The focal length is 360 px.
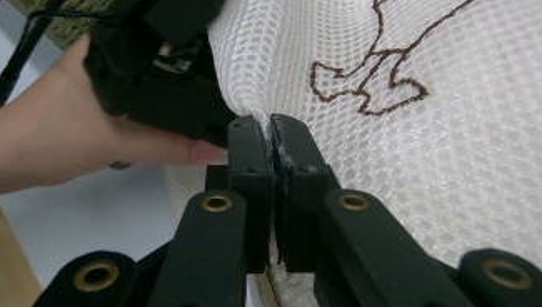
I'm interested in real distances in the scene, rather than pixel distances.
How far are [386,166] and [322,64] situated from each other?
0.063 metres

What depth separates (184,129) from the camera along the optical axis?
0.566 ft

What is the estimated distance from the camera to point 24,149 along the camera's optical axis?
0.602 feet

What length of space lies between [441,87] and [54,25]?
0.981 ft

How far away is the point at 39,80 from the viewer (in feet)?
0.598

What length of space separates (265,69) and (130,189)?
0.579ft

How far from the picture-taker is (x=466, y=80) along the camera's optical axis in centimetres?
16.1

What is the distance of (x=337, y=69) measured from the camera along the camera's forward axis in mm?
183

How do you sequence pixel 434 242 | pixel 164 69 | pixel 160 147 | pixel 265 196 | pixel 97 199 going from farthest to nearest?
pixel 97 199 > pixel 160 147 > pixel 164 69 > pixel 434 242 > pixel 265 196

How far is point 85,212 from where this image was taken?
27.0cm

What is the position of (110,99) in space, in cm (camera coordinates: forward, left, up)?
(15.6, 7.1, 2.4)

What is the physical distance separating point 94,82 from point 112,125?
0.088ft

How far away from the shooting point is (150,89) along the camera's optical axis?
153 millimetres

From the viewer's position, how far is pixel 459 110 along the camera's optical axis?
15.5 cm

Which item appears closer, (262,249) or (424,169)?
(262,249)

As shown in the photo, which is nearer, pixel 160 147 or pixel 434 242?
pixel 434 242

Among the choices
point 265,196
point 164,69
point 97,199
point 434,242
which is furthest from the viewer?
point 97,199

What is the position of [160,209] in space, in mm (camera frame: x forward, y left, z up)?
(254, 78, -40)

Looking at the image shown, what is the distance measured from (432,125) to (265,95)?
71 millimetres

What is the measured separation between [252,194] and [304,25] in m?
0.123

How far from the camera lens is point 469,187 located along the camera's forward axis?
0.439ft

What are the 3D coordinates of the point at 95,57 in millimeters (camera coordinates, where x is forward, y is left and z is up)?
(158, 80, 44)

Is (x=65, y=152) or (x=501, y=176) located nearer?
(x=501, y=176)
